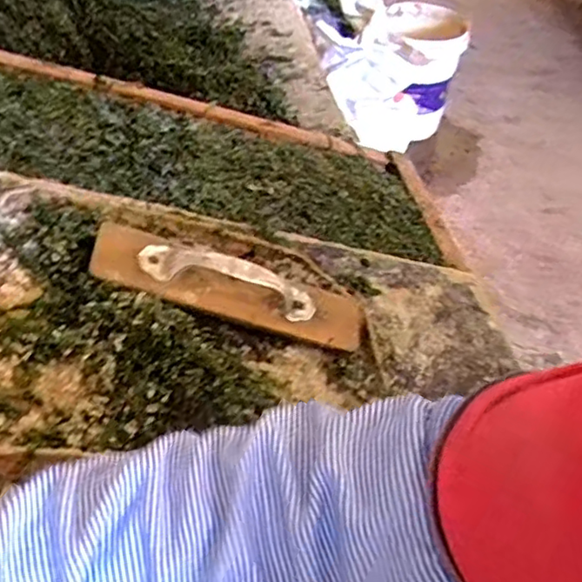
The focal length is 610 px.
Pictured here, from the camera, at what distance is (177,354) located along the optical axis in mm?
398

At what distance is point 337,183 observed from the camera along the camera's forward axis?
791mm

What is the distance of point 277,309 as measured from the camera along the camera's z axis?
0.487m

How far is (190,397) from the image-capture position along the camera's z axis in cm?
39.5

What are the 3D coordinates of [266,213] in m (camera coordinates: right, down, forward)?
(-0.026, -0.083, 0.656)

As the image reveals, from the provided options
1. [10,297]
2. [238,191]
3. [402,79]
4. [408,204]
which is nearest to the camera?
[10,297]

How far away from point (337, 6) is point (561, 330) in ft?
4.188

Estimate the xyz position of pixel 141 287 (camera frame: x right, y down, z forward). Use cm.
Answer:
(-10.9, -0.3, 44.0)

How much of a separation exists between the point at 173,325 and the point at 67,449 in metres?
0.108

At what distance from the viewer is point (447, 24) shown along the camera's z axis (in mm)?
2663

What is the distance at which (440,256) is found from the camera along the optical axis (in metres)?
0.758

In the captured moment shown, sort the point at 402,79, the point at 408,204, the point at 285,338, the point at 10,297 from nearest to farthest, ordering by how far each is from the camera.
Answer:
the point at 10,297, the point at 285,338, the point at 408,204, the point at 402,79

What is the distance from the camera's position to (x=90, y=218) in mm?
480

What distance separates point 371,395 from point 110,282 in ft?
0.707

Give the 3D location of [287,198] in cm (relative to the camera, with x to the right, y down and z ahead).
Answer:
(-0.4, -10.6, 69.9)

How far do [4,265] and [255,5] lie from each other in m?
1.104

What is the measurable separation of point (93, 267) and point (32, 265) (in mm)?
45

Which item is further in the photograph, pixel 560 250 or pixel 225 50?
pixel 560 250

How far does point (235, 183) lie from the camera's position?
68.4 cm

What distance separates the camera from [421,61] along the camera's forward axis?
1.787m

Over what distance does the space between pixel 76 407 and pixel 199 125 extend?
19.14 inches

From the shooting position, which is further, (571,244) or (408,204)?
(571,244)

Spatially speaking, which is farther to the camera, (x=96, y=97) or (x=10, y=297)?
(x=96, y=97)
